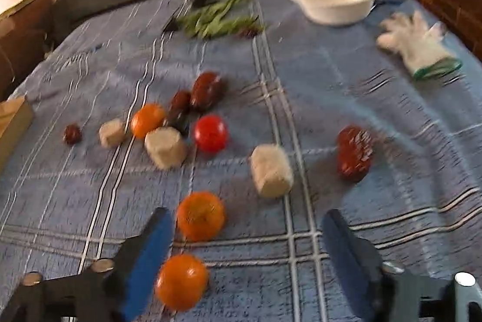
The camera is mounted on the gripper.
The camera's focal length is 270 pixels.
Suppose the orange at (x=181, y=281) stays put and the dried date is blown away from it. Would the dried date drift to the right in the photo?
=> yes
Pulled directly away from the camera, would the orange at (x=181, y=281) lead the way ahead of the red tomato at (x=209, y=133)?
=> no
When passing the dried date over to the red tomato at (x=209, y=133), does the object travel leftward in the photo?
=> yes
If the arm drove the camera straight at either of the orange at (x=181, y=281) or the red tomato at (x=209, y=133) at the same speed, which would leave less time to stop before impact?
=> the orange
